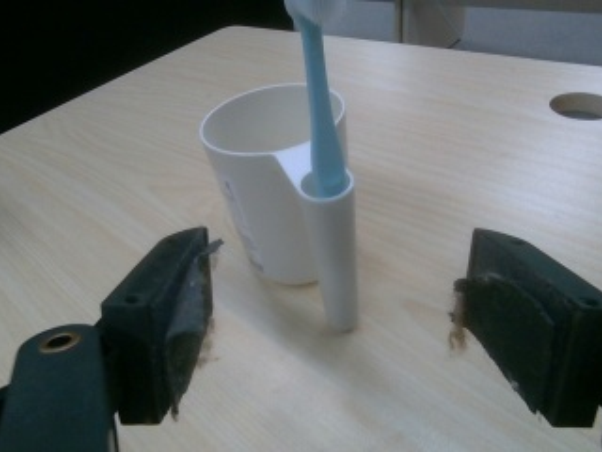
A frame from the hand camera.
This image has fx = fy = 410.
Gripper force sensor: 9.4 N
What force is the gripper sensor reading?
9.4 N
How much is the distance from the white cup located at (x=266, y=177) to the narrow white tube holder located at (x=335, y=249)?
approximately 4.7 centimetres
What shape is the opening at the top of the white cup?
Round
depth of the white cup located at (x=266, y=177)
approximately 18.8 centimetres
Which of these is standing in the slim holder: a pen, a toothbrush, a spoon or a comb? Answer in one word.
Toothbrush
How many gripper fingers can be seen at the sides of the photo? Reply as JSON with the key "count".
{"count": 2}
